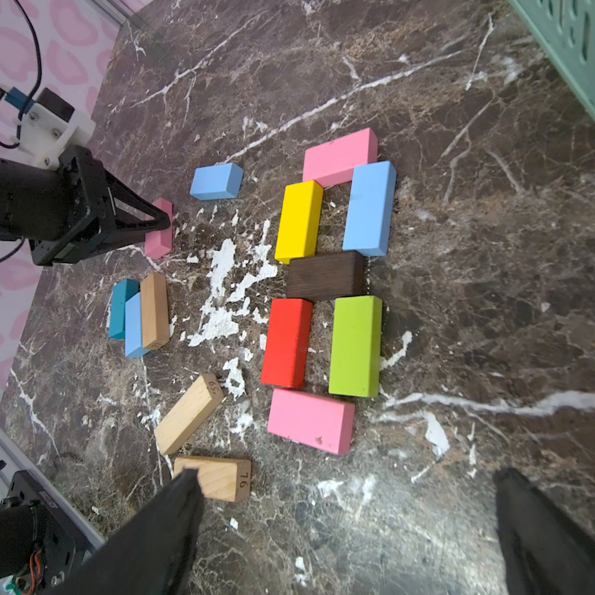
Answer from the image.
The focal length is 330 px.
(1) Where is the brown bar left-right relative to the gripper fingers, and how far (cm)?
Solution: left 1.7
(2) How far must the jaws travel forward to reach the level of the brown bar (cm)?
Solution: 16.0
